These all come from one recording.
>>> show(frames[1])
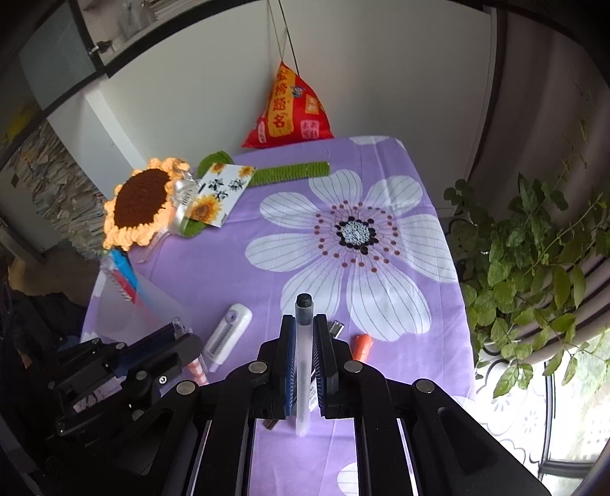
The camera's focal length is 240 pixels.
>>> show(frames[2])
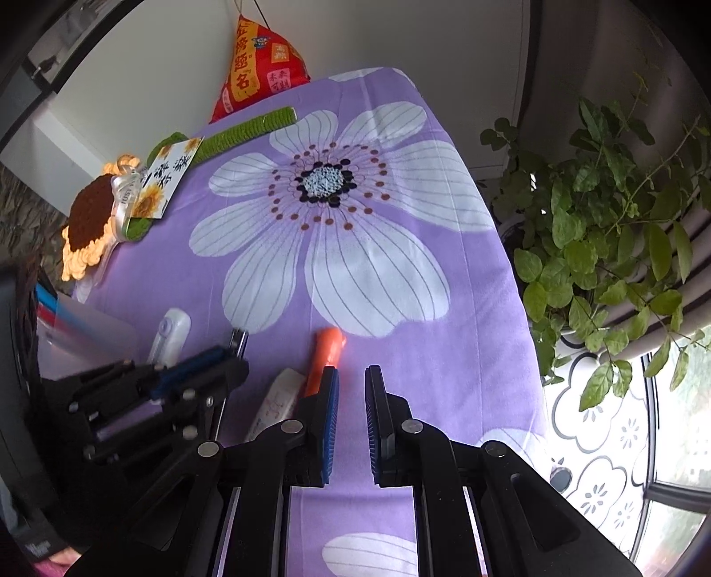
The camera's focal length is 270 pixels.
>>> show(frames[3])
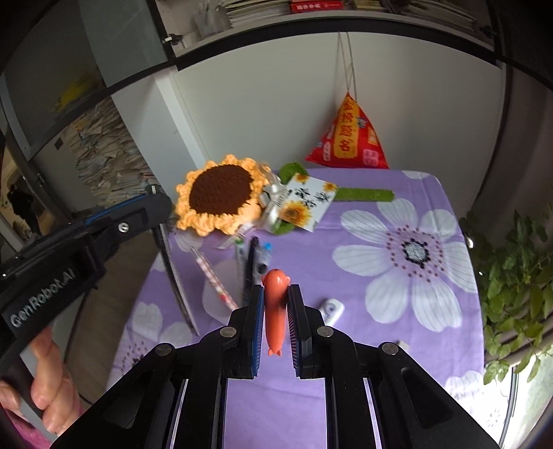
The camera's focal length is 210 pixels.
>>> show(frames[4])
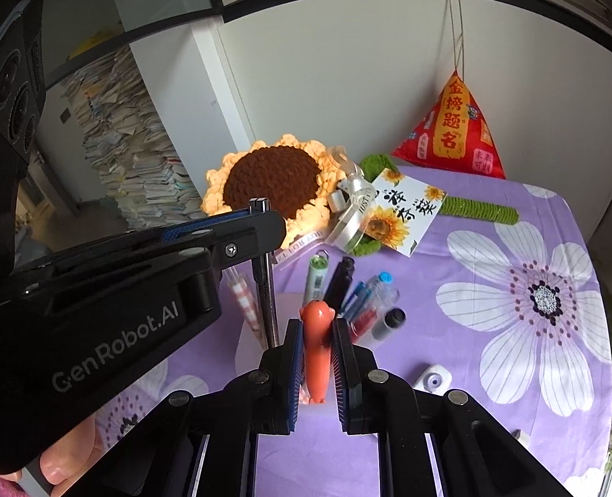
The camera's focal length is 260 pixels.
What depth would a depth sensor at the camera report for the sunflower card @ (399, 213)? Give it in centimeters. 27.9 cm
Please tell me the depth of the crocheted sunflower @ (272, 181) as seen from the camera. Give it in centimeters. 29.8 cm
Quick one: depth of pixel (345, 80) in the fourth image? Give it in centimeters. 47.3 cm
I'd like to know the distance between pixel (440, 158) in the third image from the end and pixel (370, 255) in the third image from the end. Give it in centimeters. 10.0 cm
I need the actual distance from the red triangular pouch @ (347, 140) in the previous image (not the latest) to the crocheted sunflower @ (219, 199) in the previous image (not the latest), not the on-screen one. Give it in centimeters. 32.3 cm
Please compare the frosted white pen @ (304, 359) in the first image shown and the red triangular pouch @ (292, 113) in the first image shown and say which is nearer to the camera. the frosted white pen
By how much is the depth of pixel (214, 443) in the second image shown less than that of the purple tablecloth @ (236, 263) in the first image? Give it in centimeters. 21.5 cm
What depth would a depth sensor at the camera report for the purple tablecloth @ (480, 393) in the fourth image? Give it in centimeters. 16.0 cm
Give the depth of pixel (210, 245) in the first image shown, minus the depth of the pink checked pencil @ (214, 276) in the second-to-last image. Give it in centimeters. 9.3 cm
